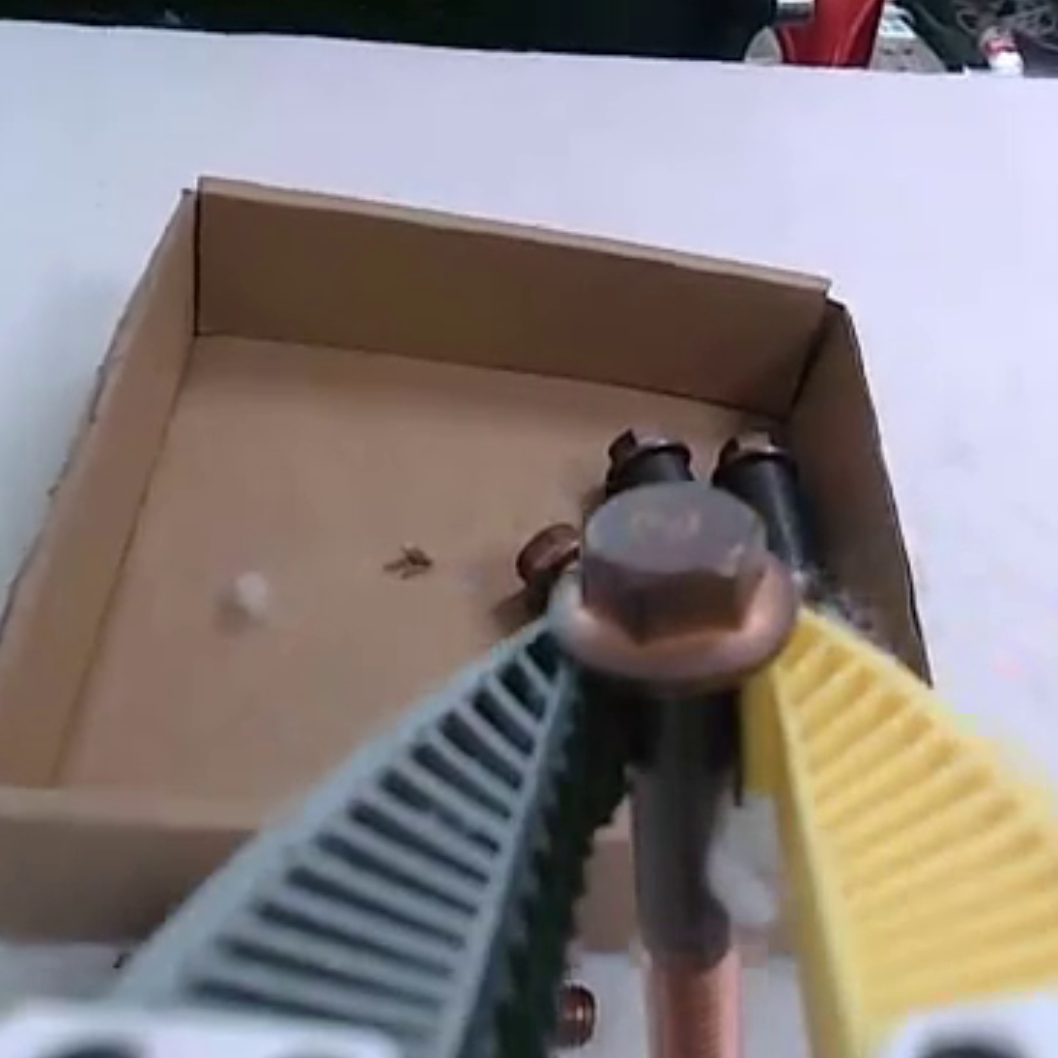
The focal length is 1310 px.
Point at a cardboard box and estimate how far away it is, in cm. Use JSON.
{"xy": [346, 381], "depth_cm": 34.5}
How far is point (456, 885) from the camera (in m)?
0.089
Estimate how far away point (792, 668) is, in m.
0.114
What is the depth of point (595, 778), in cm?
11.2
